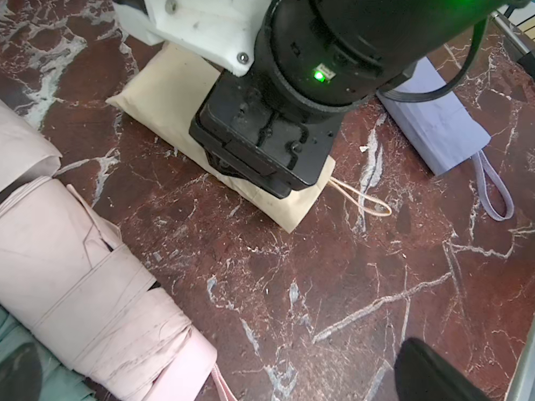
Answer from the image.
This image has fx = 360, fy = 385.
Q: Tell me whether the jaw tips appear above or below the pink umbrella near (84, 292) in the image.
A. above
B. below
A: B. below
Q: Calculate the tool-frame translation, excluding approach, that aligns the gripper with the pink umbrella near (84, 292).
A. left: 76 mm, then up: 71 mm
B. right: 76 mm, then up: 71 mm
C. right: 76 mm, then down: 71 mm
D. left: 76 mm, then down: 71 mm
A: D. left: 76 mm, then down: 71 mm
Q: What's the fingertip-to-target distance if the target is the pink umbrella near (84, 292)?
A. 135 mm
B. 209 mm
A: A. 135 mm
